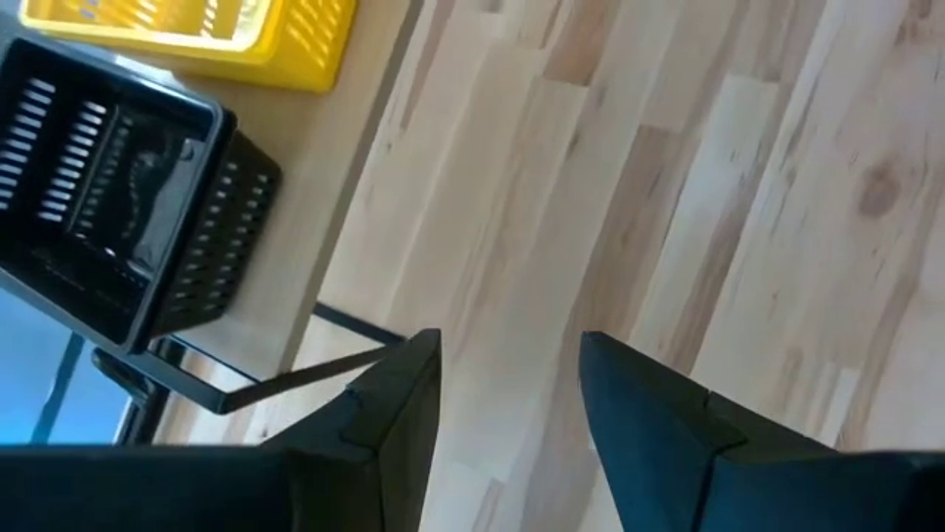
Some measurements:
what correction lines the end effector up with the black basket at (x=139, y=183)? horizontal and vertical
I need it in centimetres.
Left: 21.4 cm, then up: 0.7 cm
How far sideways must you move the gripper to be aligned with the yellow basket at (x=257, y=42)? I need it in centimetres.
Left: 10.0 cm
Looking through the gripper camera, what's the vertical distance between the gripper's aim line and the yellow basket at (x=257, y=42)? I need it in centimetres.
Up: 7.7 cm
